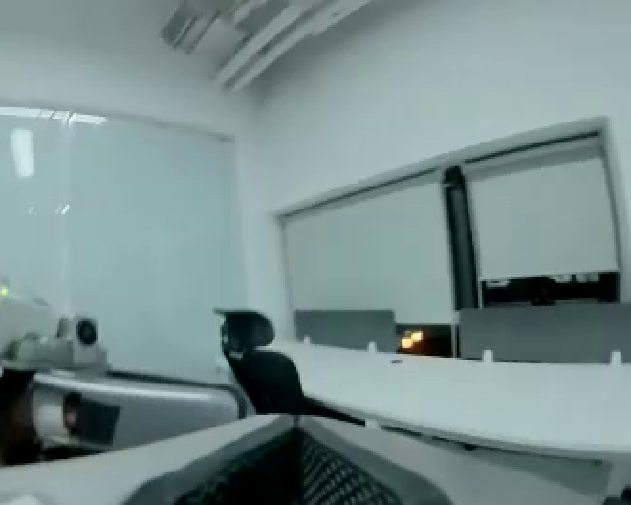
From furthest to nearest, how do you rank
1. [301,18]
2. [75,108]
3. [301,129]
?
[301,129]
[301,18]
[75,108]

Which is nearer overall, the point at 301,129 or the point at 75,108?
the point at 75,108

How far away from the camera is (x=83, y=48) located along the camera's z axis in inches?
52.64

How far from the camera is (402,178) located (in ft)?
5.63

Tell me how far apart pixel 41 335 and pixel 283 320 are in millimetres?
2222

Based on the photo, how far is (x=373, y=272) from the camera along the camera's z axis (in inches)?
73.36

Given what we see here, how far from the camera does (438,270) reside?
1585 millimetres

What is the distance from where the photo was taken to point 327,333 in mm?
1859

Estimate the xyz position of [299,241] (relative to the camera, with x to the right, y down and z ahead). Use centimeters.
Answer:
(-12.9, -8.5, 229.3)

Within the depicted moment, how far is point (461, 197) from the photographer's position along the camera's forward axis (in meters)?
1.51

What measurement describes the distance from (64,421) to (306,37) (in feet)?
8.68

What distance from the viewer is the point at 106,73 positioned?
4.793 feet

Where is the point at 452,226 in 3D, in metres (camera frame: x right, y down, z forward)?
(0.767, -0.150, 1.543)

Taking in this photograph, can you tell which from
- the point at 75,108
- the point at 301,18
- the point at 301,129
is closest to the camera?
the point at 75,108

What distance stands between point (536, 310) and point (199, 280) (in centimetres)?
189.7

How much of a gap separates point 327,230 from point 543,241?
4.464 ft

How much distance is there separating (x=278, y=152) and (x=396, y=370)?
1.82 meters

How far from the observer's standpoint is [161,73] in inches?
68.64

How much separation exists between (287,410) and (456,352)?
991mm

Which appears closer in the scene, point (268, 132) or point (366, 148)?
point (366, 148)

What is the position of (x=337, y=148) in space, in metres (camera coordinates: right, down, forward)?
(0.149, -0.697, 1.875)

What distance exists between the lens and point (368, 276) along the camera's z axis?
189.2 centimetres
